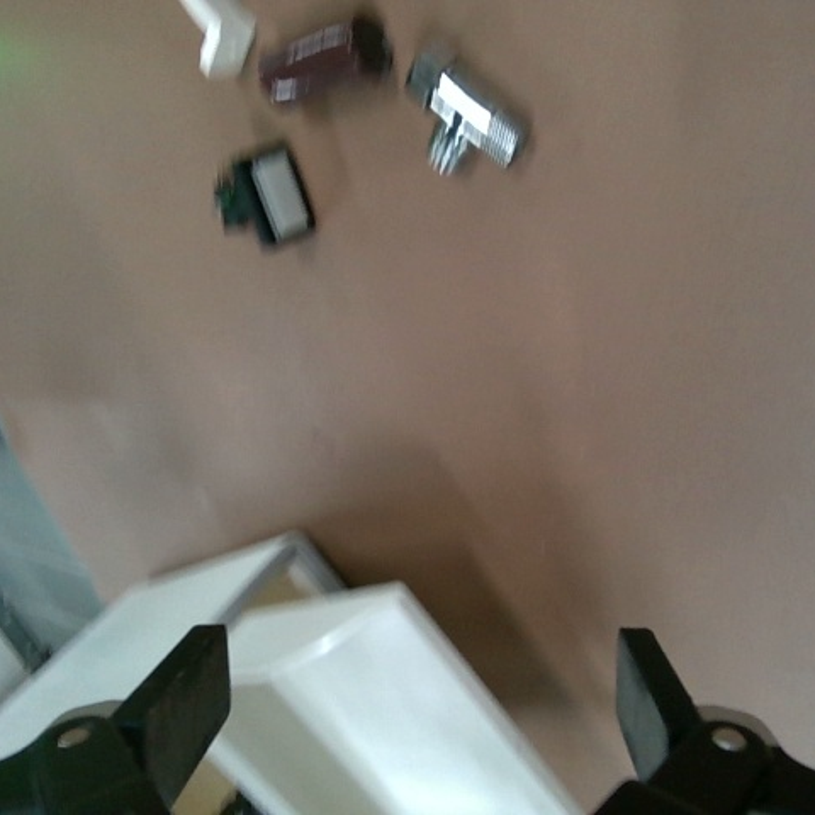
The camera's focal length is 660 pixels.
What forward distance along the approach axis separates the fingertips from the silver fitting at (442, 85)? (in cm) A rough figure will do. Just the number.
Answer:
14
